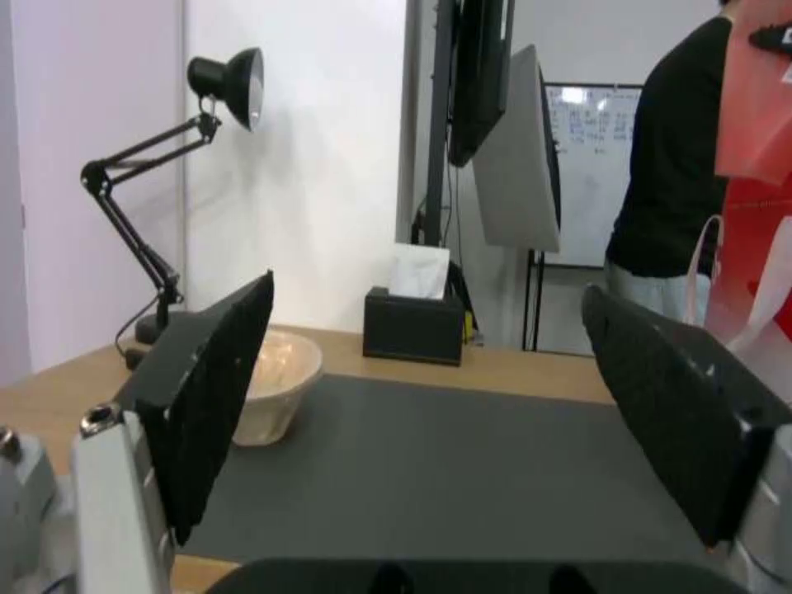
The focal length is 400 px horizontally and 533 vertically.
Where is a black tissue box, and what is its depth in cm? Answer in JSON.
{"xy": [408, 328], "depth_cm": 79.4}
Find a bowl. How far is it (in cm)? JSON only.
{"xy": [287, 370], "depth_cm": 58.3}
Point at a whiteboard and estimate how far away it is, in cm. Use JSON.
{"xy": [592, 116], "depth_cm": 258.4}
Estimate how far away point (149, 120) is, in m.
0.942
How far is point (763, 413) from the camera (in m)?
0.078
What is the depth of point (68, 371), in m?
0.624
